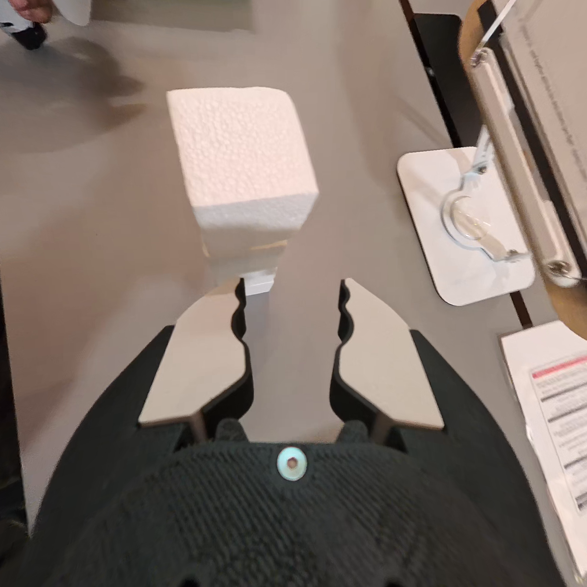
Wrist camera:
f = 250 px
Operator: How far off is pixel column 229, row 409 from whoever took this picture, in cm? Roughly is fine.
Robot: approximately 7 centimeters
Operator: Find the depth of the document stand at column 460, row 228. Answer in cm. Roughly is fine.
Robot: approximately 34 centimeters
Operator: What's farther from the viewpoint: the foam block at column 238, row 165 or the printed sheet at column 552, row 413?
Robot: the printed sheet
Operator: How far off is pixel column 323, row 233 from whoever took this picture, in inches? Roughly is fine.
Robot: approximately 12 inches
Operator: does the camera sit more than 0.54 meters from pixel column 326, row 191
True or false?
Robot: false
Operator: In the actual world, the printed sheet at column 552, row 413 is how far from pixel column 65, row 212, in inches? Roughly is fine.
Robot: approximately 25 inches
